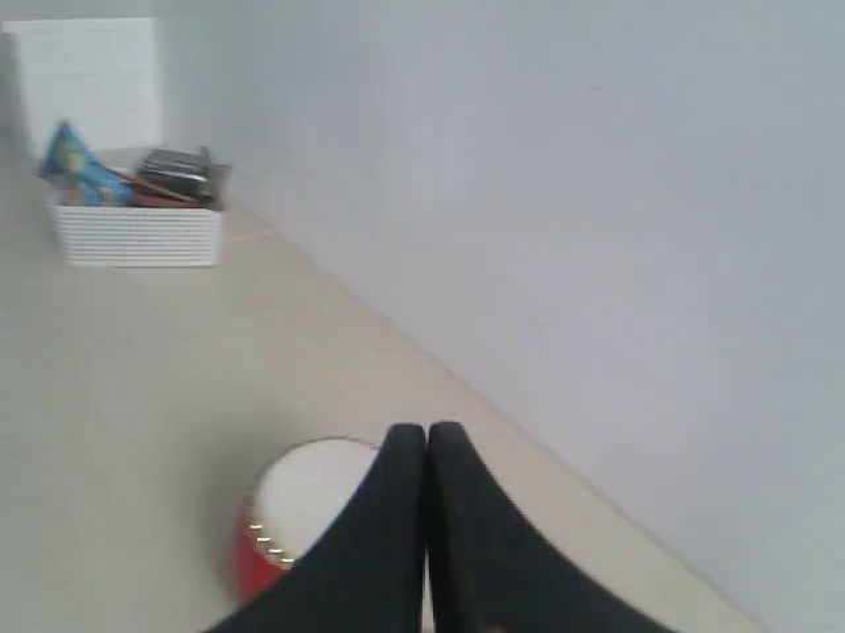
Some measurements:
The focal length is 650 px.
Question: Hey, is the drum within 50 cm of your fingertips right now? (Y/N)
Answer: Y

